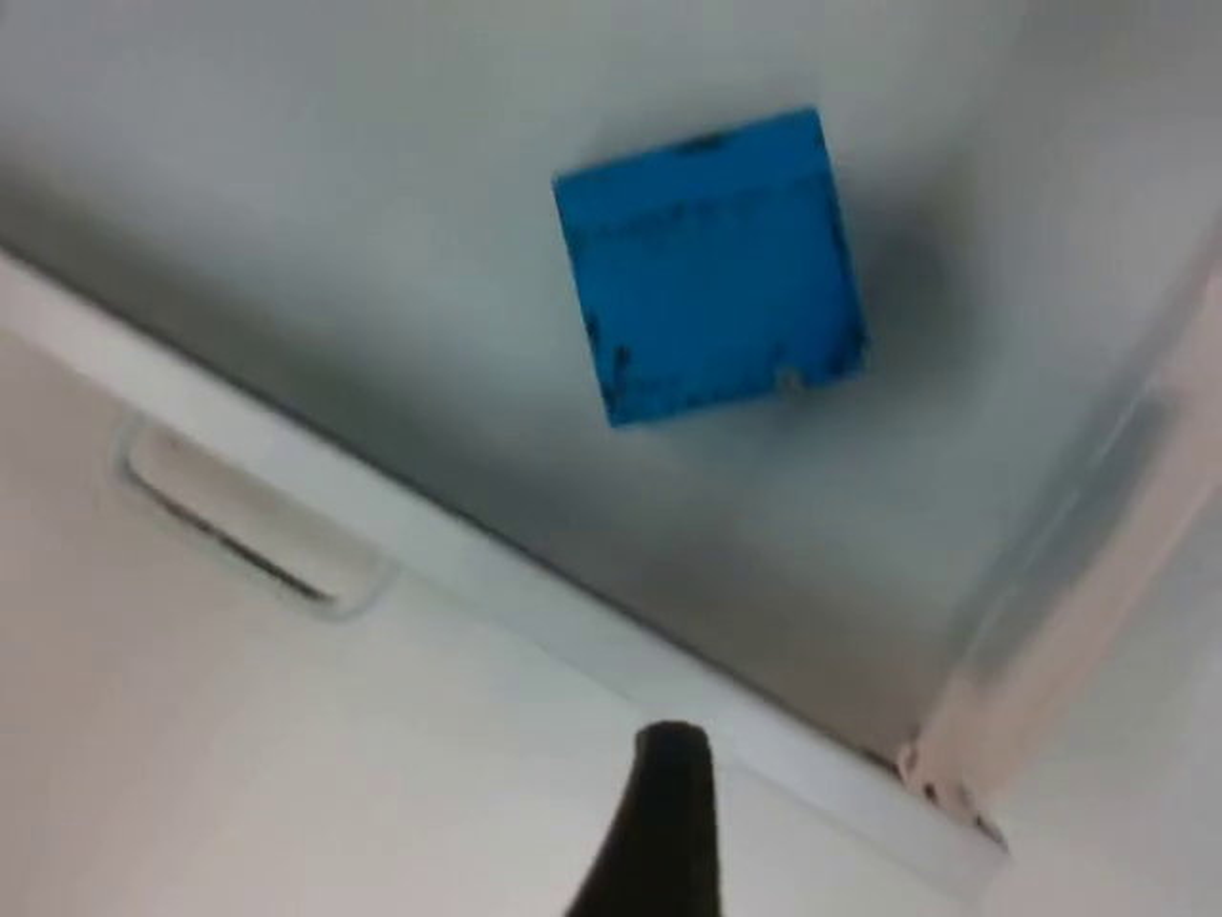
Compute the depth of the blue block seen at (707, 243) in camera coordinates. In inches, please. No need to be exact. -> 9 inches.
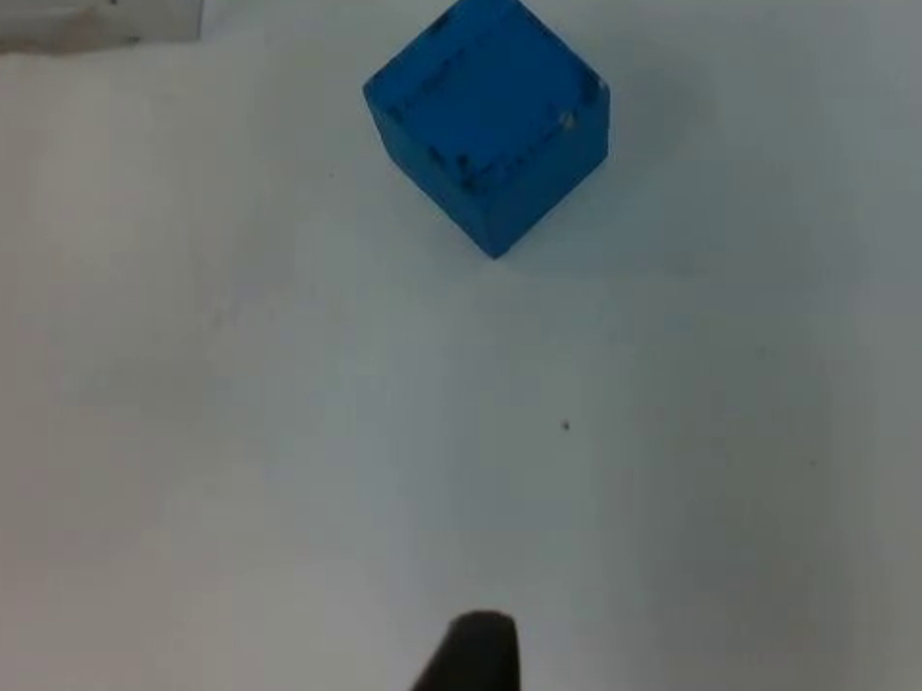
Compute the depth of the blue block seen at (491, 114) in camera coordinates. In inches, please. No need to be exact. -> 13 inches.
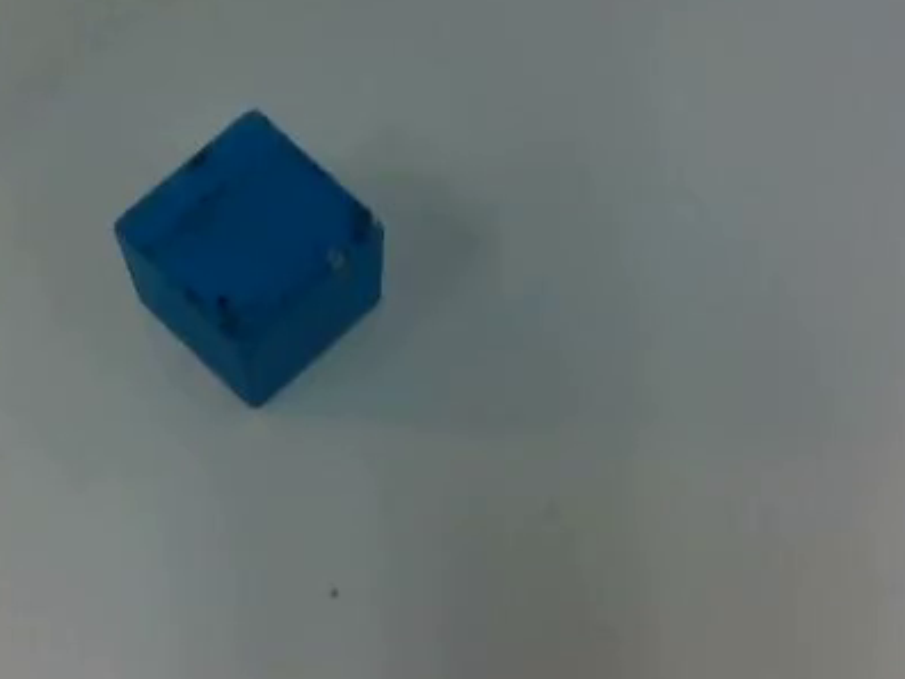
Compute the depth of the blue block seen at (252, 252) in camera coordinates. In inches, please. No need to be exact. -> 14 inches.
